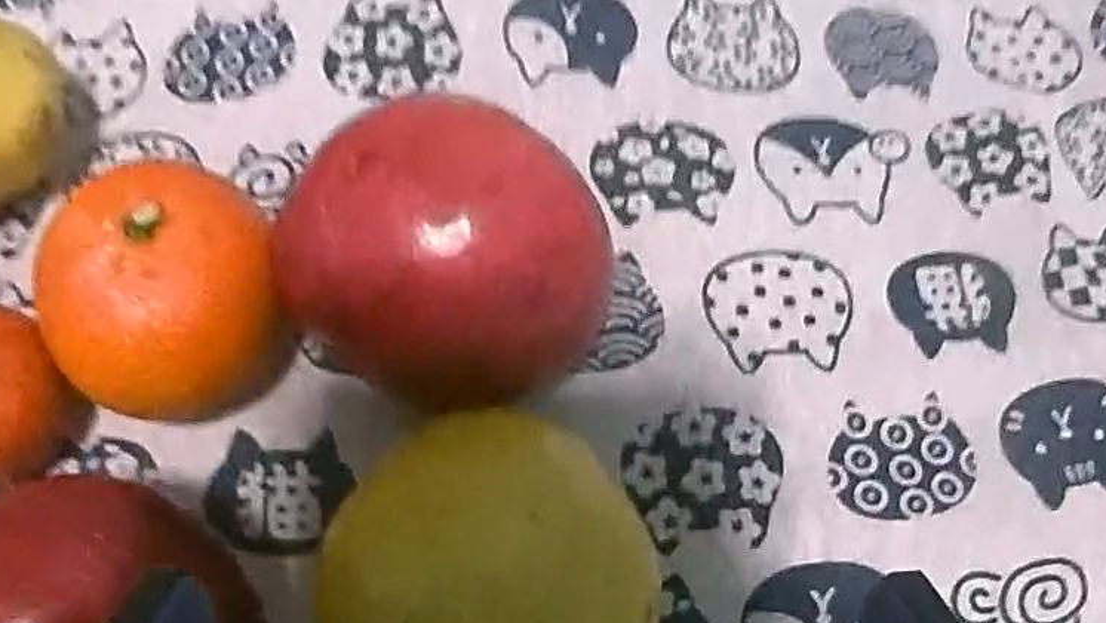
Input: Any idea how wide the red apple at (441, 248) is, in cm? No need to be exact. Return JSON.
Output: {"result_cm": 7}
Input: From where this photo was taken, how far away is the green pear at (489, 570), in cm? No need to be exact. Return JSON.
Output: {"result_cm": 15}
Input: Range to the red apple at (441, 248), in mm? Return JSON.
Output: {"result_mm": 174}
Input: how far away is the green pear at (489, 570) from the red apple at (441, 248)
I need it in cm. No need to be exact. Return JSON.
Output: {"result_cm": 6}
